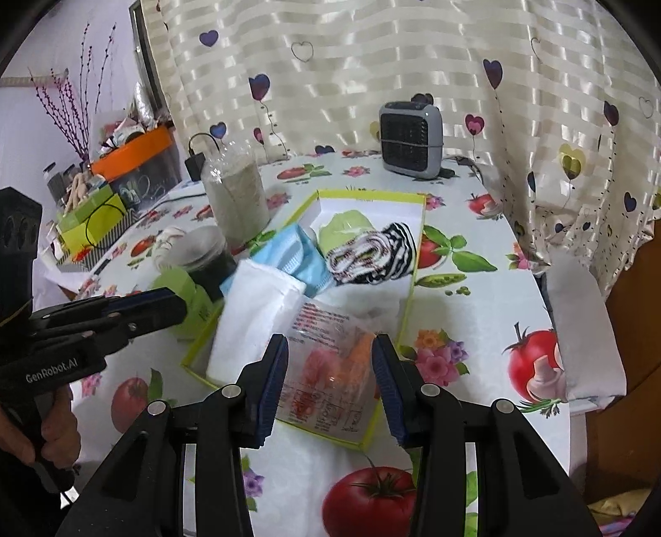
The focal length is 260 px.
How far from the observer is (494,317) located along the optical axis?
0.633 feet

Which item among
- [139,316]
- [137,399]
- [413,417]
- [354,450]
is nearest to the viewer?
[413,417]

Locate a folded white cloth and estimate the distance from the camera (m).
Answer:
(254,314), 0.164 m

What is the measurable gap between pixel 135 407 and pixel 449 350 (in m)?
0.300

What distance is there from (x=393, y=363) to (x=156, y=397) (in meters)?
0.229

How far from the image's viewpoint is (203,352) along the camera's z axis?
0.191 m

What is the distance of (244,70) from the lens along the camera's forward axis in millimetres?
444

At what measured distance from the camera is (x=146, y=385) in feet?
0.634

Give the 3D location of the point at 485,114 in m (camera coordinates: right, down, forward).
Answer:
(0.335, -0.335, 0.407)

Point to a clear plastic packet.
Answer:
[329,365]

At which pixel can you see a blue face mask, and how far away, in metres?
(288, 252), 0.181 metres

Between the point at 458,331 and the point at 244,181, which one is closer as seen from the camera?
the point at 458,331

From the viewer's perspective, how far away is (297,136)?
22.20 inches

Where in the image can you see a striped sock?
(371, 252)

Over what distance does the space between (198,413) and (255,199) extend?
0.299m

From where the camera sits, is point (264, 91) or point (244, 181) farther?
point (264, 91)

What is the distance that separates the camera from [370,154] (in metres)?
0.550

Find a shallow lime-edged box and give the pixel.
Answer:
(416, 264)

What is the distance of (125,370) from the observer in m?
0.208

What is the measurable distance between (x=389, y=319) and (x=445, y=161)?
42.3 centimetres

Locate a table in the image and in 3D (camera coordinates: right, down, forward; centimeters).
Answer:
(476, 298), at (13.7, 2.7, 21.4)

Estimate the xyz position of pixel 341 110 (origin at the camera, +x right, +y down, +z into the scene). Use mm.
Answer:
(25, -351, 493)

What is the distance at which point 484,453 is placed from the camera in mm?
53
